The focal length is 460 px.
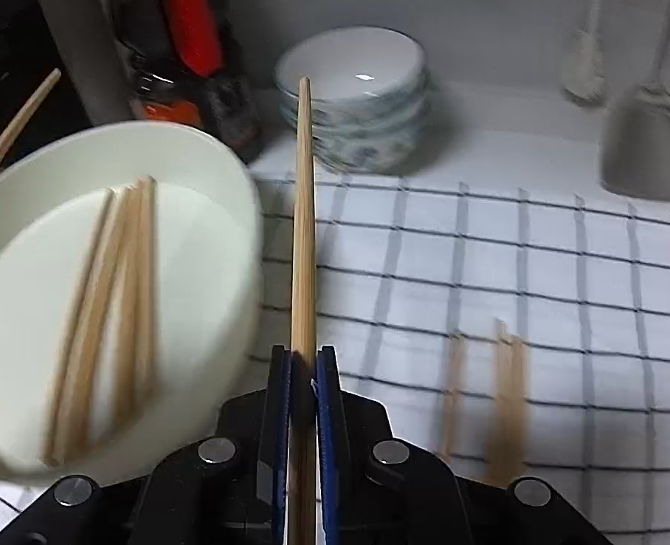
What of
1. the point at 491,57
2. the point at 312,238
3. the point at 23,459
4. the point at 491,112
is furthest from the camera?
the point at 491,112

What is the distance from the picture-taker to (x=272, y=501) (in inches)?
2.70

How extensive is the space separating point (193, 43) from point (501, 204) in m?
0.259

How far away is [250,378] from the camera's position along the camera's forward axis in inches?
10.65

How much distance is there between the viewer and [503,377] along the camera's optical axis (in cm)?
25.6

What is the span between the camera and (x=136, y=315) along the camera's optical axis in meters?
0.274

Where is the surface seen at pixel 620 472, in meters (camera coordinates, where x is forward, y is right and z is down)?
(0.209, 0.169, 0.117)

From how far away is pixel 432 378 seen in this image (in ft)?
0.860

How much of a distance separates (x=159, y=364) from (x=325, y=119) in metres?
0.200

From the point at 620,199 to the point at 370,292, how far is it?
24.6 cm

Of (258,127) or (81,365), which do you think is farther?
(258,127)

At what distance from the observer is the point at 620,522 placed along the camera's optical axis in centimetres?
19.1

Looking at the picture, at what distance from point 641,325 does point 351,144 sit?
250 millimetres

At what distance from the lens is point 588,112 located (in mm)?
373

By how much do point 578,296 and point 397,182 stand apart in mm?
162

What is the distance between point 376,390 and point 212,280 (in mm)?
127

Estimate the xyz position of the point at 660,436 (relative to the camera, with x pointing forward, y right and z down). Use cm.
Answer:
(21.7, 20.5, 10.3)

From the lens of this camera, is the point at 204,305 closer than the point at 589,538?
No

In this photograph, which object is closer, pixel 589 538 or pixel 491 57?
pixel 589 538

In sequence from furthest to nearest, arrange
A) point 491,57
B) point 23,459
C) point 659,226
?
point 491,57, point 659,226, point 23,459

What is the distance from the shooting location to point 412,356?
0.273m

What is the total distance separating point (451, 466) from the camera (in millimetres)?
228

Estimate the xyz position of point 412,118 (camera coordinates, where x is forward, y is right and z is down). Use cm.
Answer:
(32.6, 5.9, -11.5)
